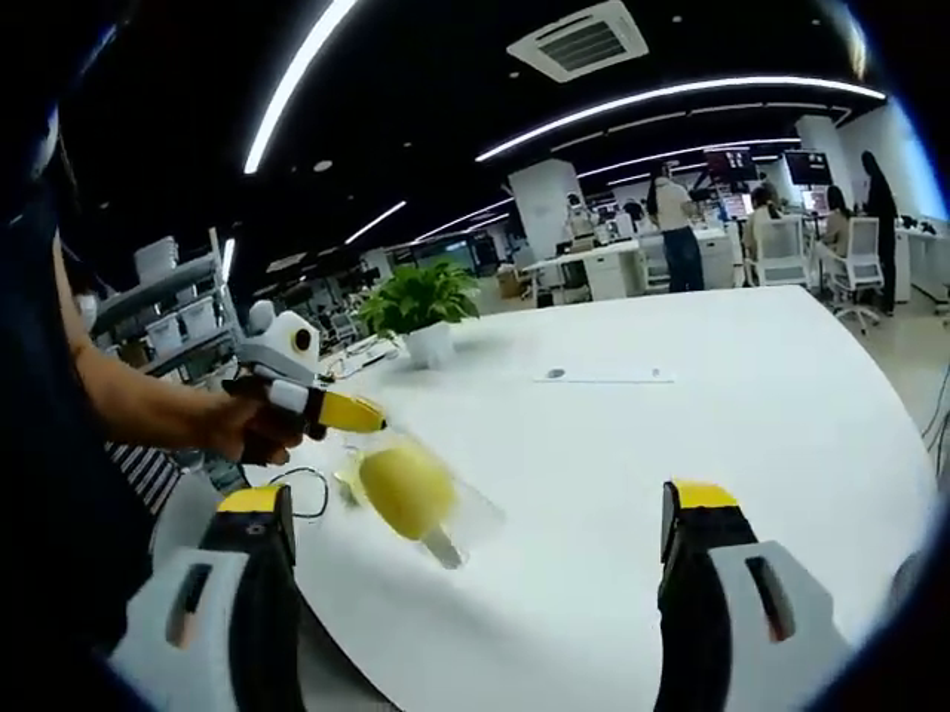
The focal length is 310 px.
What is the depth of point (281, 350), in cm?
25.5
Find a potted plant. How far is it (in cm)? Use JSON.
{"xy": [420, 300], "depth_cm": 87.7}
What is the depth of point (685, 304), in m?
0.767
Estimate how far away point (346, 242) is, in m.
5.367
